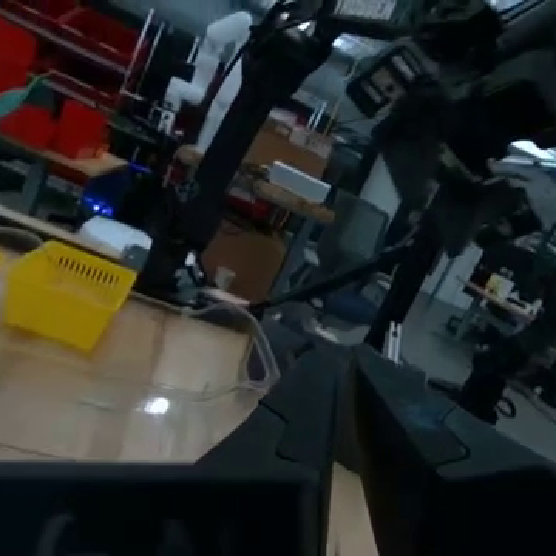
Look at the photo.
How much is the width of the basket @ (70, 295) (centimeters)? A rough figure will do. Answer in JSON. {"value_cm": 11}
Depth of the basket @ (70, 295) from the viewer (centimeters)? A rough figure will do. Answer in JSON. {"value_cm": 52}
